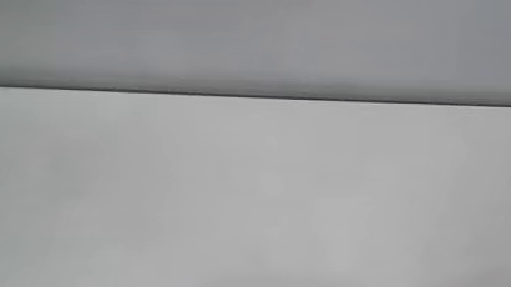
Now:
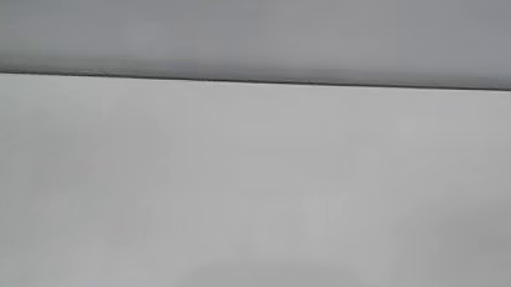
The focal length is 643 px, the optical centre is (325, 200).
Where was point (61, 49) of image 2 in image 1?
[69, 63]
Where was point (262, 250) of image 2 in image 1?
[266, 259]
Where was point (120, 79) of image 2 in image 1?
[126, 92]
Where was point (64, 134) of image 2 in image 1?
[71, 146]
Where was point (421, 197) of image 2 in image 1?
[424, 206]
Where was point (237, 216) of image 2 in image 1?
[241, 226]
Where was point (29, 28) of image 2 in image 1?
[38, 43]
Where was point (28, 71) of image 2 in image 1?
[36, 85]
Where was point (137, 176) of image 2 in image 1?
[143, 187]
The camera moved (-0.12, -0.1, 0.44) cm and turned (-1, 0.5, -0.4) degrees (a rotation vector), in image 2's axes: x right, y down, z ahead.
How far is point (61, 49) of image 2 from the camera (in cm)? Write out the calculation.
Same point in image 1: (69, 63)
Lens distortion: small
With the camera's turn undone = (69, 63) rotated by (1, -0.5, 0.4) degrees = (62, 49)
Parallax in x = 62 - 61 = 1 px, too small to triangulate
Depth by eye ≈ 30.1 cm
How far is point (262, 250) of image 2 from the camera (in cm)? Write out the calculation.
Same point in image 1: (266, 259)
Lens distortion: small
With the camera's turn undone = (266, 259) rotated by (1, -0.5, 0.4) degrees = (260, 247)
Parallax in y = 247 - 250 = -3 px, too small to triangulate
Depth by eye ≈ 31.7 cm
